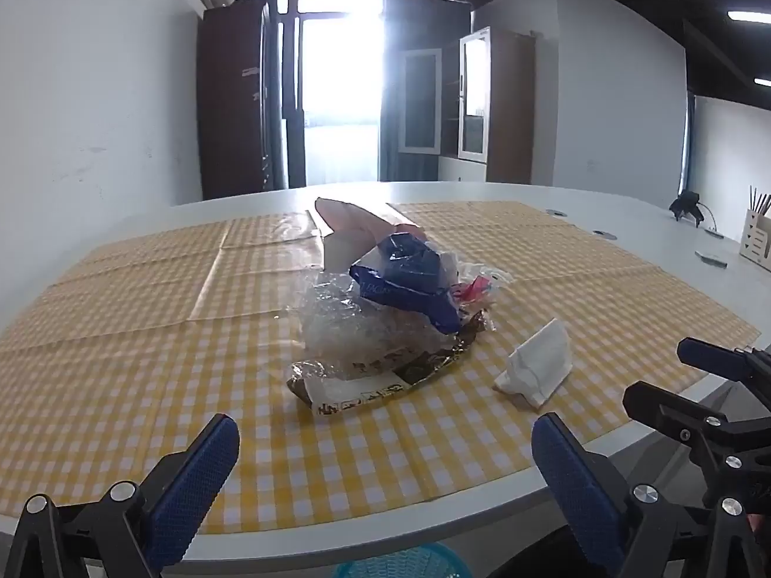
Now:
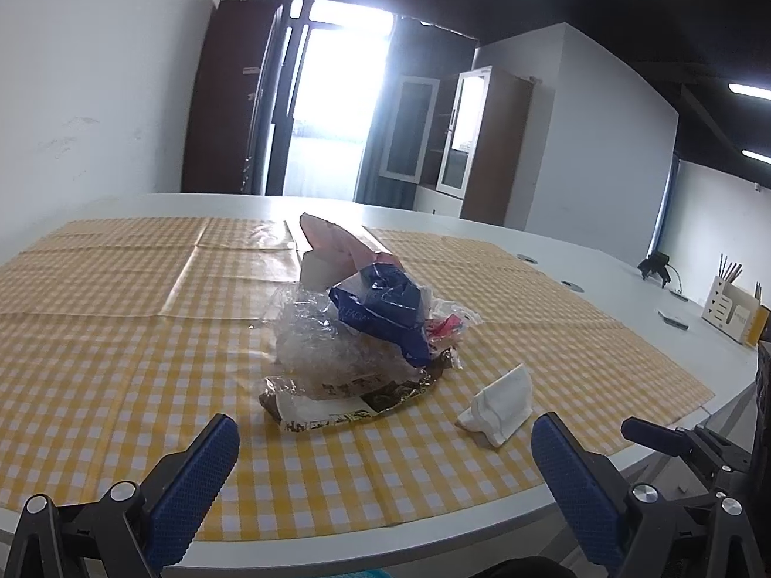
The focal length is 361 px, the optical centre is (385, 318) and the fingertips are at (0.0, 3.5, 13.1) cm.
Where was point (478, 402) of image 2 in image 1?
[513, 363]
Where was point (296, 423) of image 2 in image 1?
[328, 405]
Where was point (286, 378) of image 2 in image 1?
[314, 362]
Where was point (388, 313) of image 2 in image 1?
[409, 282]
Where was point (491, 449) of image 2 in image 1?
[532, 410]
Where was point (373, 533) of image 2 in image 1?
[410, 510]
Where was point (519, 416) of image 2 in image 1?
[558, 373]
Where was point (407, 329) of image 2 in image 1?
[431, 296]
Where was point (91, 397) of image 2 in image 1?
[127, 409]
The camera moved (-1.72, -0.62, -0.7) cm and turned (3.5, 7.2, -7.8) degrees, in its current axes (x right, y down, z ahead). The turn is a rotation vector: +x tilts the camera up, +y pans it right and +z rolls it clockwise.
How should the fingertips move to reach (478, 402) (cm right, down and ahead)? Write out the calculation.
Same point in image 1: (513, 363)
Lens distortion: small
With the camera's turn undone = (513, 363) rotated by (-3.5, -7.2, 7.8) degrees = (457, 397)
Shift in x = 457 − 478 = -21 px
Pixels from centre = 457 − 385 = 72 px
Depth = (focal length × move right − pixels from centre × move ahead) / shift = (361 × (-1.72) − 72 × (-0.7)) / (-21) = (-620.92 − (-50.4)) / (-21) = -570.52 / (-21) = 27.2 cm
Right of the camera ≈ 7.3 cm
Down from the camera ≈ 6.6 cm
Offset = (right, down, depth) − fingertips = (7.3, 6.6, 27.2) − (0.0, 3.5, 13.1) = (7.3, 3.1, 14.1) cm
Between the fingers? no
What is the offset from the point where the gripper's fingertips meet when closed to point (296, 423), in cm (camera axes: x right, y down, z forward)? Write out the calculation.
Same point in image 1: (328, 405)
Lens distortion: small
With the camera's turn undone = (328, 405) rotated by (-3.5, -7.2, 7.8) degrees = (266, 420)
Shift in x = 266 − 296 = -30 px
Pixels from centre = 266 − 385 = -119 px
Depth = (focal length × move right − pixels from centre × move ahead) / shift = (361 × (-1.72) − (-119) × (-0.7)) / (-30) = (-620.92 − 83.3) / (-30) = -704.22 / (-30) = 23.5 cm
Right of the camera ≈ -6.1 cm
Down from the camera ≈ 7.2 cm
Offset = (right, down, depth) − fingertips = (-6.1, 7.2, 23.5) − (0.0, 3.5, 13.1) = (-6.1, 3.7, 10.4) cm
Between the fingers? no
